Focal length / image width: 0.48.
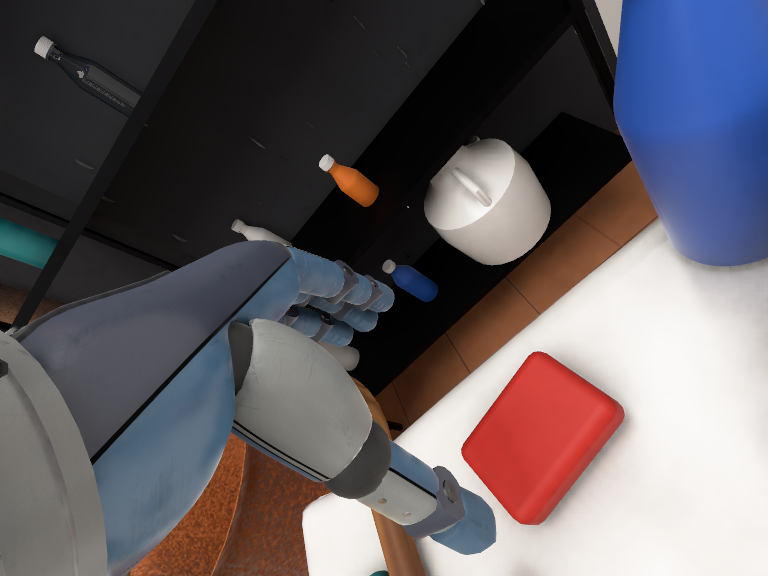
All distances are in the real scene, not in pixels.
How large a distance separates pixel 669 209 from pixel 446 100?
0.728 metres

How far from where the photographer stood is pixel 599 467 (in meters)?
0.221

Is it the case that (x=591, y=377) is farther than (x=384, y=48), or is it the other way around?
(x=384, y=48)

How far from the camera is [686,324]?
0.219m

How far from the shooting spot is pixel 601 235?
1.163m

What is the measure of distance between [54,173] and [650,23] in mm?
1062

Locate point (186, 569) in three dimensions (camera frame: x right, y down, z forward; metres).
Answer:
(-0.407, 0.579, 0.780)

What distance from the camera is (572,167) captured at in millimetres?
1010

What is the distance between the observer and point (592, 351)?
24.8 centimetres

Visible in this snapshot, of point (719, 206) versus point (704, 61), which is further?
point (719, 206)

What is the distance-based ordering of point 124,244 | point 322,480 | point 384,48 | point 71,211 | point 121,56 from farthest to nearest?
point 124,244 > point 71,211 > point 384,48 > point 121,56 > point 322,480

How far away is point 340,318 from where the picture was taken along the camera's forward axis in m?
0.184

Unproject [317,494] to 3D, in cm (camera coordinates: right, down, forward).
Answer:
(-12.7, 39.5, 72.5)

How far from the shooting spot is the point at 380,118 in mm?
959

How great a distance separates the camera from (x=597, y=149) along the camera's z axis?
3.211ft

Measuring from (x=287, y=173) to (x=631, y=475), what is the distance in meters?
0.940

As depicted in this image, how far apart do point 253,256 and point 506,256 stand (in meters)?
0.949

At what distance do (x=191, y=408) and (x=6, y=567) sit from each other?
1.07 inches

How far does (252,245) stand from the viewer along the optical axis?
0.108 meters

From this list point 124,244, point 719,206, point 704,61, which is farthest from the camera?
point 124,244

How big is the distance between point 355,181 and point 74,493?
2.681 ft

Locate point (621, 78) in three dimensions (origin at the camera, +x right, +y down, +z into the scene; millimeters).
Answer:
(93, -82, 149)
